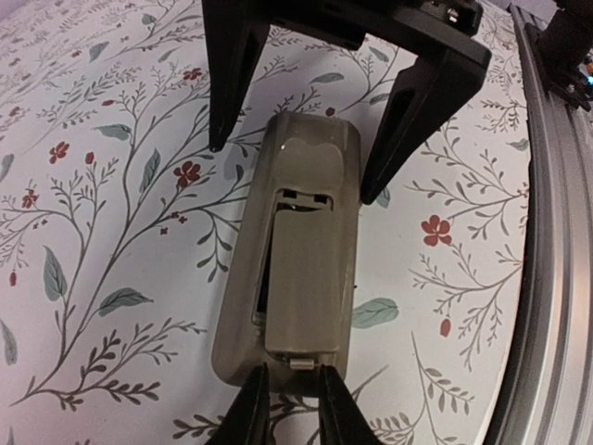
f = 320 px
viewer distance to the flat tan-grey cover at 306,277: 10.5 centimetres
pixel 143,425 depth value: 9.9 centimetres
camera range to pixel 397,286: 13.6 centimetres
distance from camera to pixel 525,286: 13.9 centimetres
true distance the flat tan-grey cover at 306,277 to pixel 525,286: 12.9 centimetres
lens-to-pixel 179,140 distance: 16.7 centimetres
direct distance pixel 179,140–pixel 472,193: 17.1 centimetres
